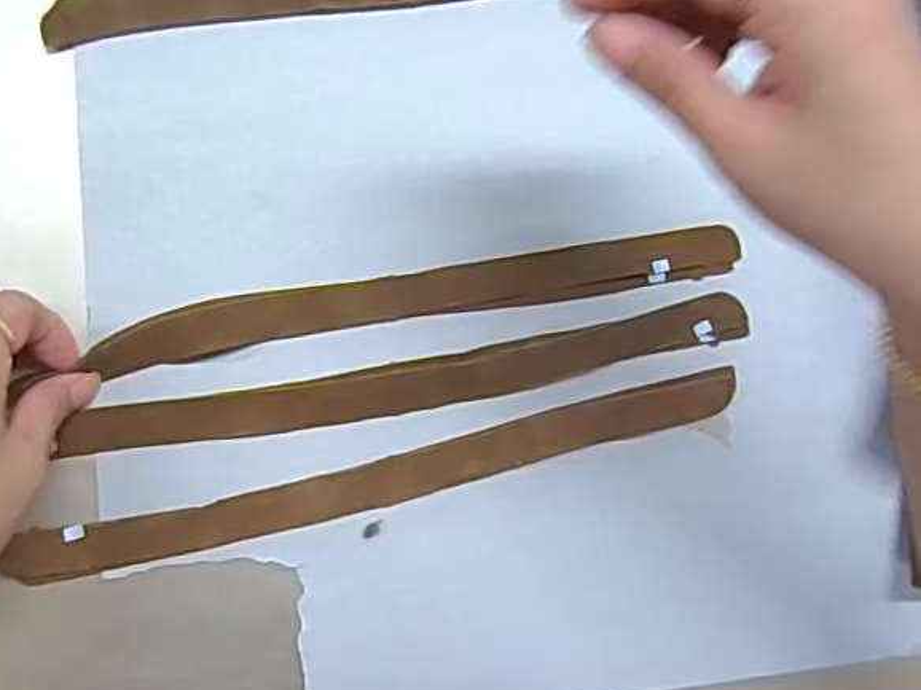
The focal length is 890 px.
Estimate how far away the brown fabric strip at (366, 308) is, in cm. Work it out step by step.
Edges: (85, 354), (739, 243)
True span: about 29.1 cm
Apparent span = sqrt((739 - 85)^2 + (354 - 243)^2) = 663 px
Distance = focal length * true span / apparent span = 890 * 29.1 / 663 = 39.1 cm
